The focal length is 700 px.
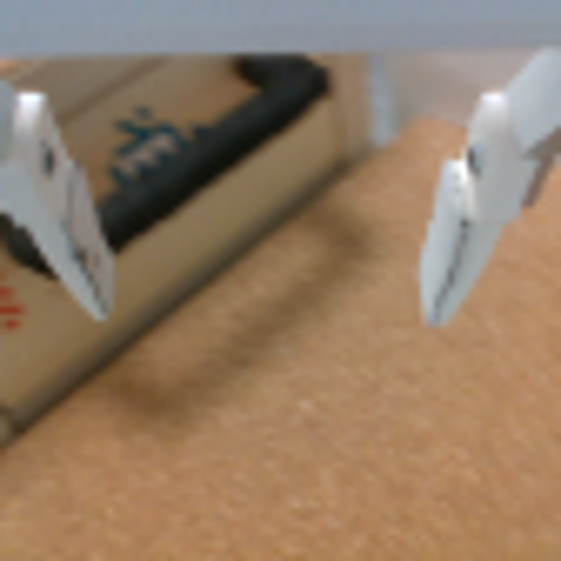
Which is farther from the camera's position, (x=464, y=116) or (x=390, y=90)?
(x=390, y=90)

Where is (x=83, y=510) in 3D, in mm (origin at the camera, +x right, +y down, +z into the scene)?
(-126, 142, 440)

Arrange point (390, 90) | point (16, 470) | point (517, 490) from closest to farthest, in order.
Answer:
point (517, 490) < point (16, 470) < point (390, 90)

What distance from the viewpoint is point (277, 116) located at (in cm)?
43.0

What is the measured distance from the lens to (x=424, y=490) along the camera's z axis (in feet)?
1.334

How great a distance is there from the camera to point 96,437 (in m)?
0.474

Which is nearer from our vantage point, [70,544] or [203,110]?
[70,544]

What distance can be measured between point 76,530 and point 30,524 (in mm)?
32

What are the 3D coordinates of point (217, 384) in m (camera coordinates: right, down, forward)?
(-0.049, 0.071, 0.485)

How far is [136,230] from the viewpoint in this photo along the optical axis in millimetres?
393

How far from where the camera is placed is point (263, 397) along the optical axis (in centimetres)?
47.0

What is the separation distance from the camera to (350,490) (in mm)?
416

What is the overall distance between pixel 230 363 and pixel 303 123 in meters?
0.202

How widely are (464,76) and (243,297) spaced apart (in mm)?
288

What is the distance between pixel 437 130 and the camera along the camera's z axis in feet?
2.032

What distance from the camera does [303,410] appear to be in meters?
0.457

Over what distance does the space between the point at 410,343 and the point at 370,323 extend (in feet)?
0.109

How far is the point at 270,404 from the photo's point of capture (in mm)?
466

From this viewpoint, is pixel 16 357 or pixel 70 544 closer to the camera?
pixel 70 544

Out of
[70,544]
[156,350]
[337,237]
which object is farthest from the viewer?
[337,237]

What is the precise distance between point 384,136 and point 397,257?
191mm

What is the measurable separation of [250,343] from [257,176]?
0.441 ft

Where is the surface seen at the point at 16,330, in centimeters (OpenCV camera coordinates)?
(-17.6, 3.2, 46.0)
